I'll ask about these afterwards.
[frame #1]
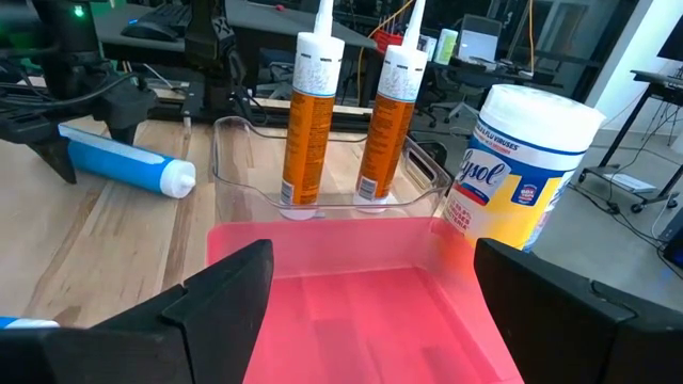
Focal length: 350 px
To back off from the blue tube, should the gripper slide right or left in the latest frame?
Right
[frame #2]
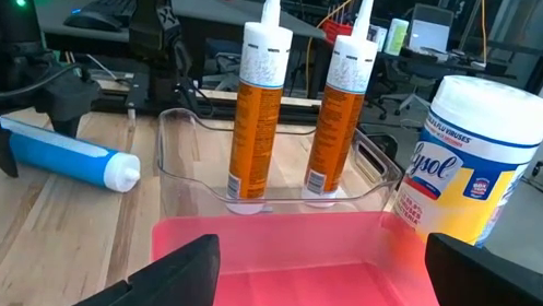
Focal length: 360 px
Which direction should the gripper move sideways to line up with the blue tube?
Left
